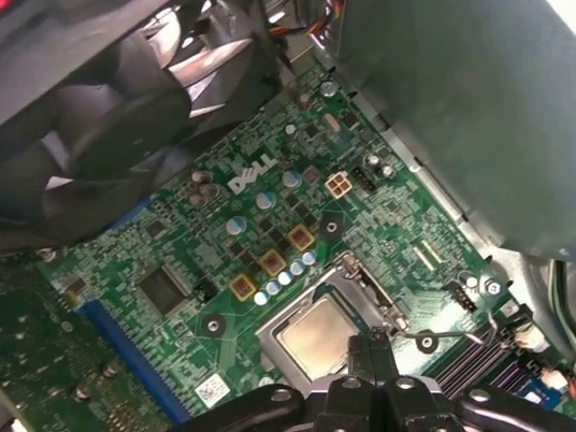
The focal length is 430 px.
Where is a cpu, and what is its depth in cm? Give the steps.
Position in the image: (315, 337)
Opposite edges: (295, 361), (347, 316)
Span in the image = √((347 - 295)² + (361 - 316)²) = 69 px
True span ≈ 3.3 cm
Distance from the camera = focal length · true span / span in the image = 430 · 3.3 / 69 = 20.6 cm
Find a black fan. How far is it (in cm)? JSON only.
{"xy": [130, 76], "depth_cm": 10.5}
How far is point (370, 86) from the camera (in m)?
0.214
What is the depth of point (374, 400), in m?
0.103
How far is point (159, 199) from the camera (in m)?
0.213
